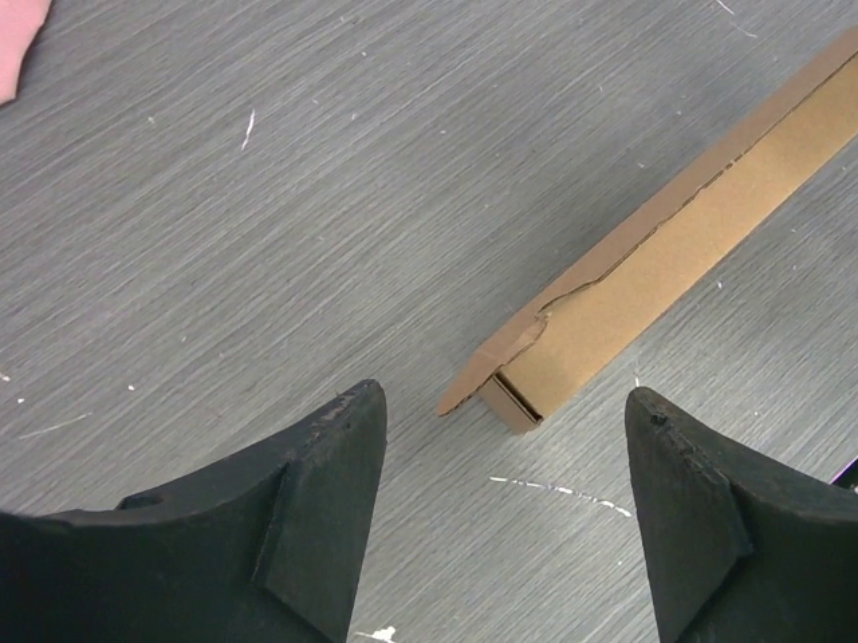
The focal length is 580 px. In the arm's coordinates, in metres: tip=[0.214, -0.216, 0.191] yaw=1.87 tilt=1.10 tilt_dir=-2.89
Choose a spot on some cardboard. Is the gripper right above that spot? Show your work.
Cardboard: at (610, 295)
Spot straight below the gripper: (483, 427)
Error right in the image ≈ 0.039 m
Error up in the image ≈ 0.038 m
Image right, in the arm's axes = (cos(yaw), sin(yaw)) = (cos(1.87), sin(1.87)) = (-0.295, 0.956)
Image up, in the arm's axes = (-sin(yaw), cos(yaw)) = (-0.956, -0.295)
Move = error right · image right + error up · image up = 0.039 · (-0.295, 0.956) + 0.038 · (-0.956, -0.295) = (-0.048, 0.026) m
Target = tip + move = (0.214, -0.216) + (-0.048, 0.026) = (0.166, -0.190) m
Distance to move = √((-0.048)² + 0.026²) = 0.055 m
Lined up (within 0.02 m)? 0.055 ≥ 0.02, so no
